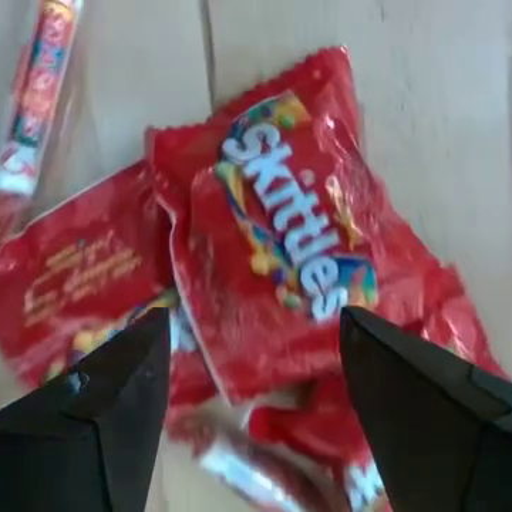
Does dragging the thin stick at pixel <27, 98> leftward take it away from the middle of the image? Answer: yes
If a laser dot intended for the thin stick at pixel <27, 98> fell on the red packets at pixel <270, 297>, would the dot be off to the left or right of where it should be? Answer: right
